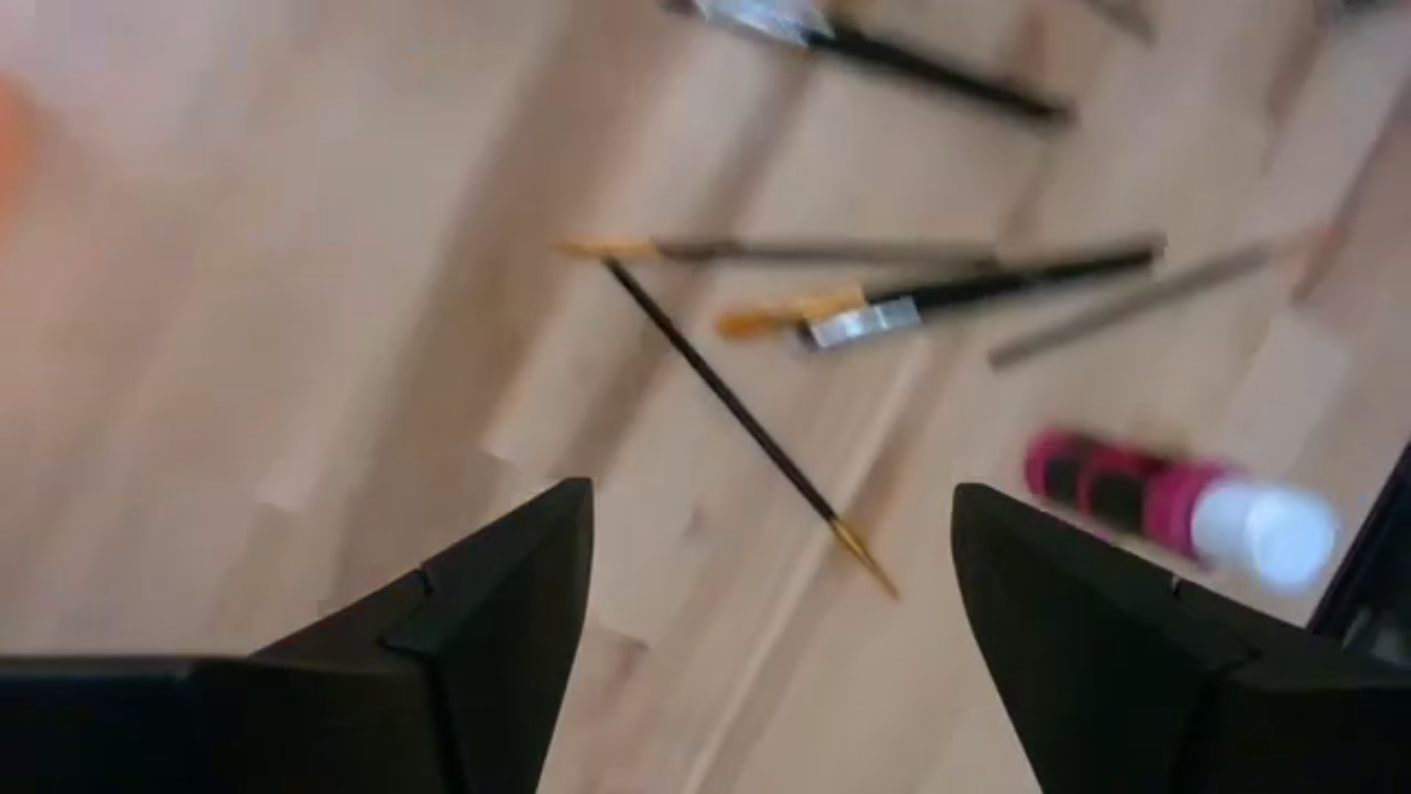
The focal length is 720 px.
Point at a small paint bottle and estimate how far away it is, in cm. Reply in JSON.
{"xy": [1231, 519], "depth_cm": 20.3}
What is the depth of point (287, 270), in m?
0.23
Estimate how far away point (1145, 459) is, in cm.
24.2
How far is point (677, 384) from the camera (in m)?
0.26
